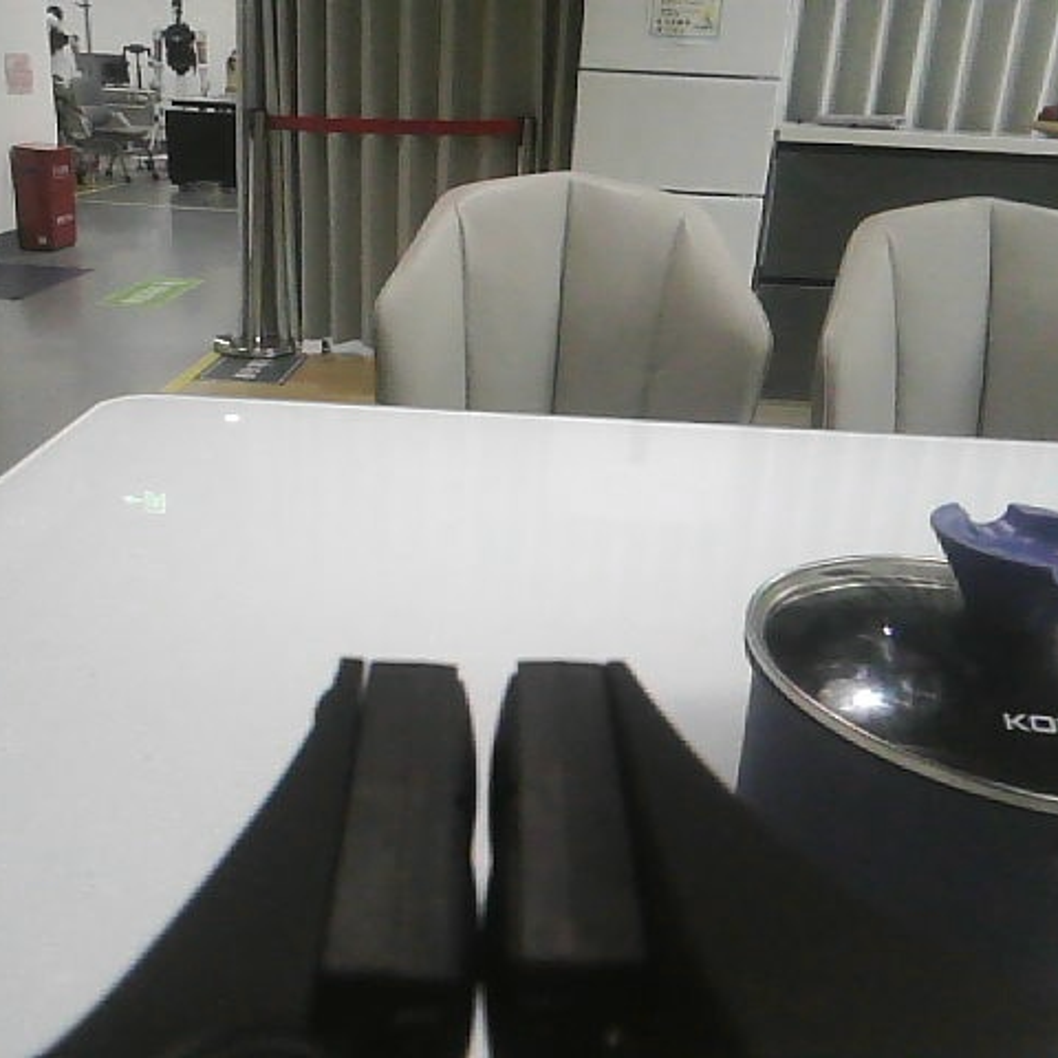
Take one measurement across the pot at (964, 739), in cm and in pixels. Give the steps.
Real size ≈ 13.9 cm
Opposite edges: (963, 512), (963, 946)
Size in pixels = 946 − 512 = 434 px
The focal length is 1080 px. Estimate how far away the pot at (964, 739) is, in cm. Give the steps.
Distance = focal length × real size / size in pixels = 1080 × 13.9 / 434 = 34.6 cm
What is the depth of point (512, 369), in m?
1.407
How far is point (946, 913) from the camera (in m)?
0.326
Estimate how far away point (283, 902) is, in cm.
7.7
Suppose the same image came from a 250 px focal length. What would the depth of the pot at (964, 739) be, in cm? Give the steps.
Distance = focal length × real size / size in pixels = 250 × 13.9 / 434 = 8.0 cm
